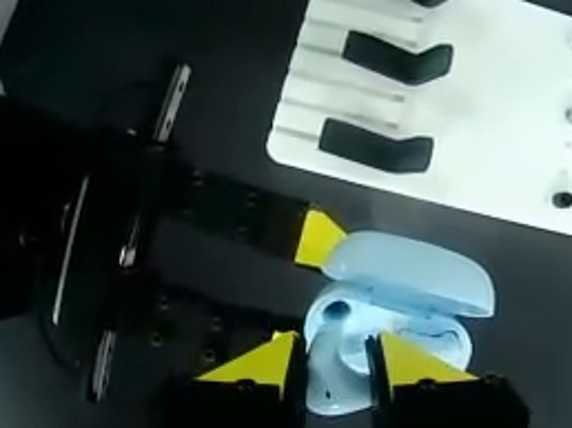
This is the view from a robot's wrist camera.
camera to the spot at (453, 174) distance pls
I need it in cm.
That's 28.6 centimetres.
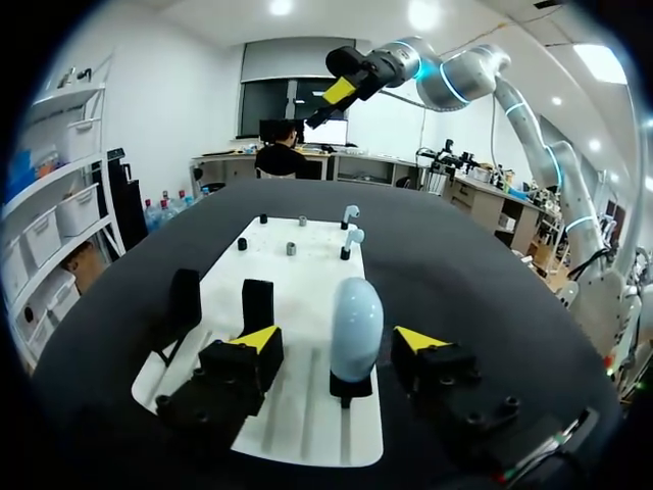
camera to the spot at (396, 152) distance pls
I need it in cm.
That's 254.8 centimetres.
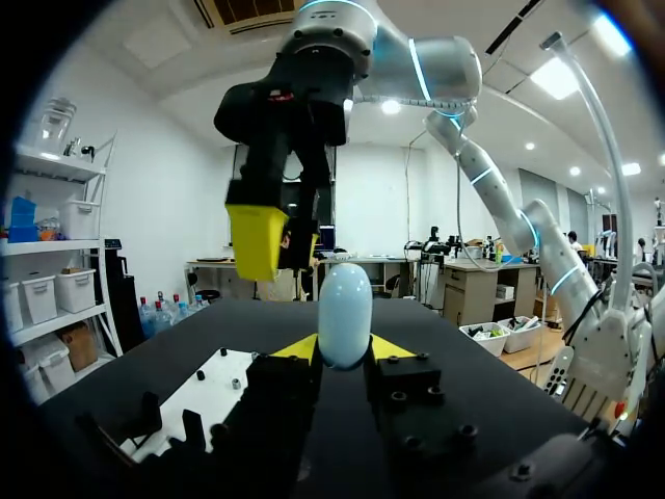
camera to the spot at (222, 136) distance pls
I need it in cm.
That's 246.1 centimetres.
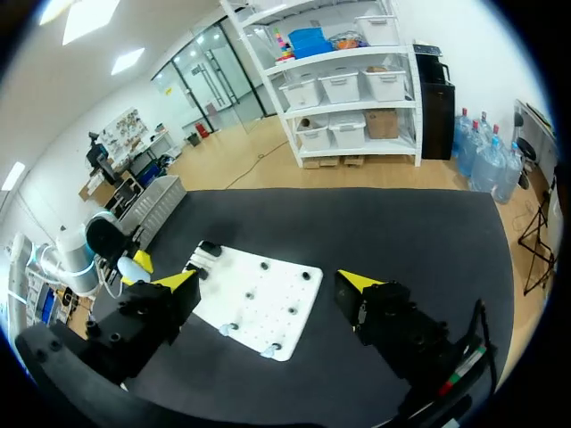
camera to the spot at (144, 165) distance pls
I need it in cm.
That's 316.5 centimetres.
